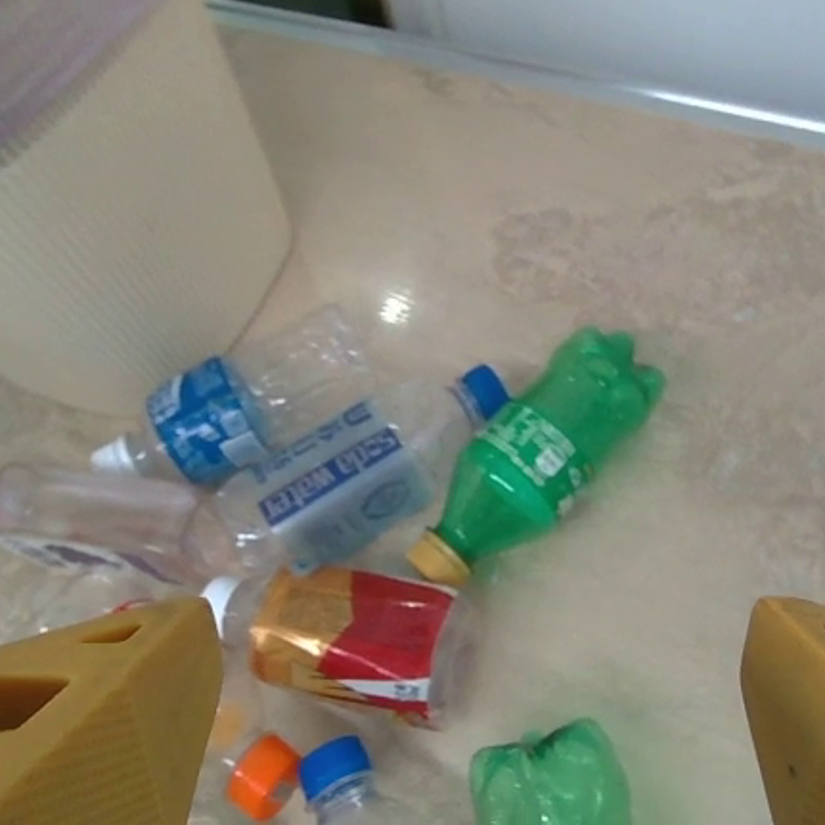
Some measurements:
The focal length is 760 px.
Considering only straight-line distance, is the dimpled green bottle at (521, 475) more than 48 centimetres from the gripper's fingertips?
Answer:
Nope.
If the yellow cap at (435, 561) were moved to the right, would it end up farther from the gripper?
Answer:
Nope.
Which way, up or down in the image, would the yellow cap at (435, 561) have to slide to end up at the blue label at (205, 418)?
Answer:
up
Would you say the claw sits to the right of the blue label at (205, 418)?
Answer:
Yep.
